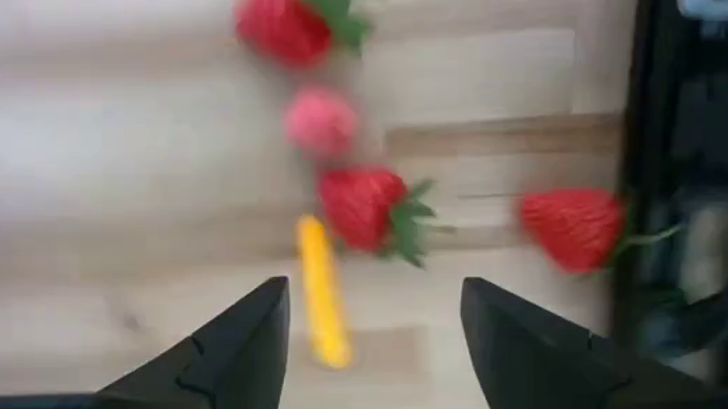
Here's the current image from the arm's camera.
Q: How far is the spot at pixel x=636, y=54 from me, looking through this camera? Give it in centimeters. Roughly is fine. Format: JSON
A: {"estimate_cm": 18}
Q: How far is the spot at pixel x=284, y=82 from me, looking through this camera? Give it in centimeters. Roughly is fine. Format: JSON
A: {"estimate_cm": 17}
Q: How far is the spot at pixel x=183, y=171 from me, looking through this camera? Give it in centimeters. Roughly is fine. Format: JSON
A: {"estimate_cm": 18}
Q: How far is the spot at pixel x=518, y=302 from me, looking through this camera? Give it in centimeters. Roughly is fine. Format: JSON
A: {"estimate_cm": 9}
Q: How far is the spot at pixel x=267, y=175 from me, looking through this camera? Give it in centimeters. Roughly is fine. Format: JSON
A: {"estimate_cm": 18}
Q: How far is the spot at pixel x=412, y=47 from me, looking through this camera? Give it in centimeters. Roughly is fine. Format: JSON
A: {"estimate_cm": 17}
